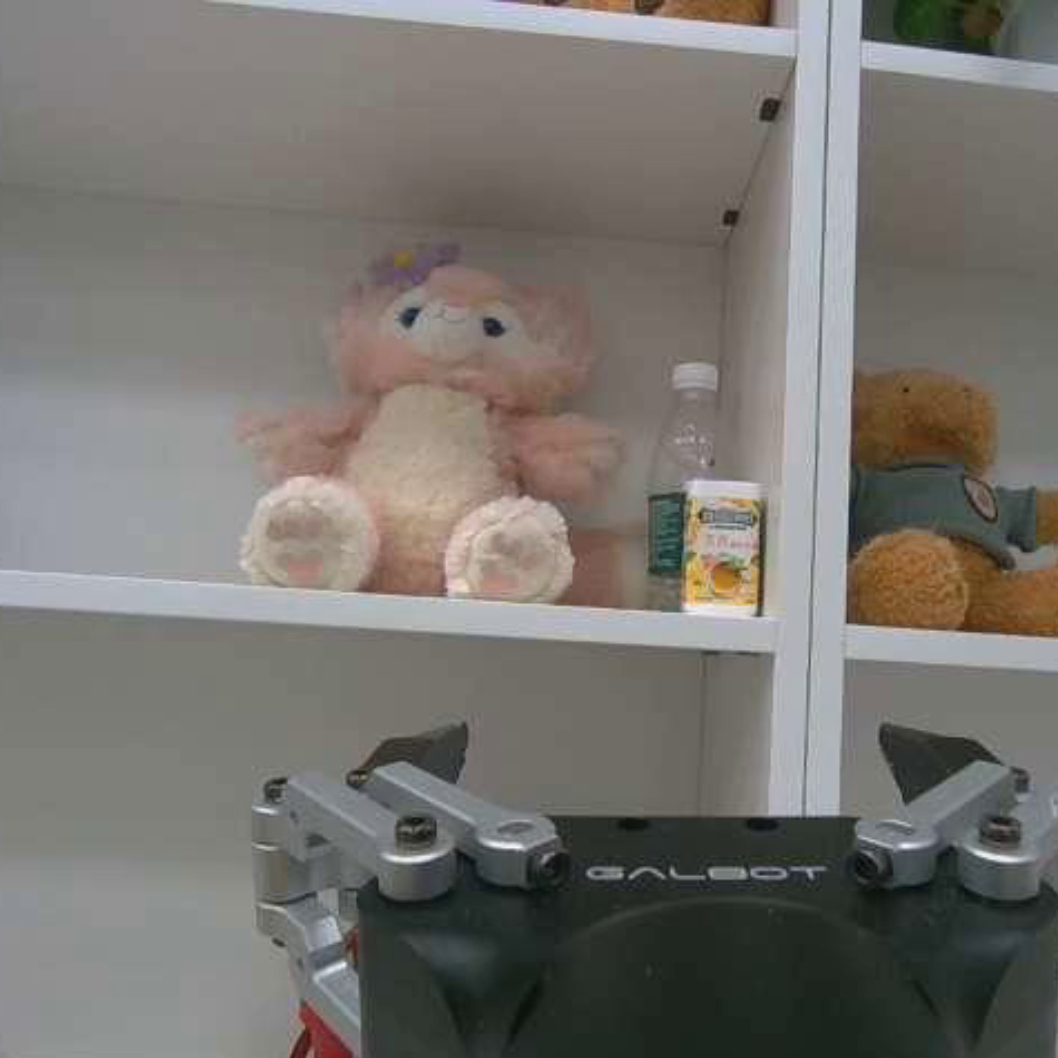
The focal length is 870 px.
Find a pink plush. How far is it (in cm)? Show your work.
Pixel: (417, 488)
Edge pixels: (250, 420), (604, 426)
Size in pixels = √((604 − 250)² + (426 − 420)²) = 354 px
Actual size ≈ 23.2 cm
Distance = focal length × actual size / size in pixels = 870 × 23.2 / 354 = 57.0 cm
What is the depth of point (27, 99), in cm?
57.6
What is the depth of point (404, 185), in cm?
66.5
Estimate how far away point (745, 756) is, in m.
0.518
